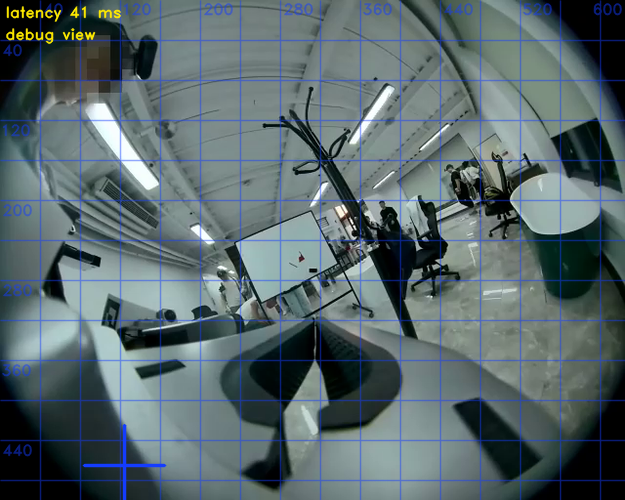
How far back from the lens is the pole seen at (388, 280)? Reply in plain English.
It's roughly 1.7 feet from the lens.
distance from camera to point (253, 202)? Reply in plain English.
Point (253, 202) sits about 11.4 feet away.
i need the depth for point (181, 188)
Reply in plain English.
Looks like 6.0 feet.
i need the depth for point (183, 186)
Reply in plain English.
5.2 feet.
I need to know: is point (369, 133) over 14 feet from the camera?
No.
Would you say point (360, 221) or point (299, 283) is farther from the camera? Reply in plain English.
Point (299, 283), by depth.
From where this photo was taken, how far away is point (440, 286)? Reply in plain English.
Roughly 4.9 feet.
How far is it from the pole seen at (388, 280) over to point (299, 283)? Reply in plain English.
Roughly 5.2 feet.
